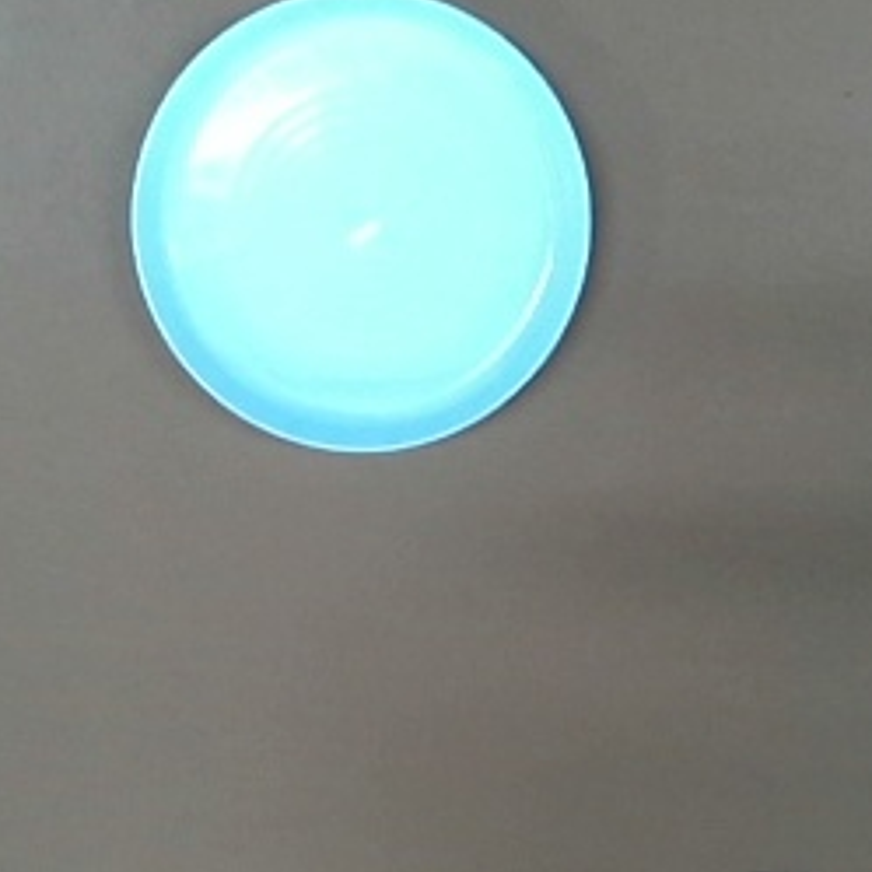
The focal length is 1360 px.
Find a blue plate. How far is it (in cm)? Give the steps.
Position in the image: (362, 194)
Opposite edges: (134, 220), (590, 220)
Span in pixels = 590 - 134 = 456 px
True span: about 18.5 cm
Distance from the camera = focal length * true span / span in pixels = 1360 * 18.5 / 456 = 55.2 cm
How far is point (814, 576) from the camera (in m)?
0.589
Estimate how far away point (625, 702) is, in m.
0.601
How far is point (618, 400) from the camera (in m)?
0.577
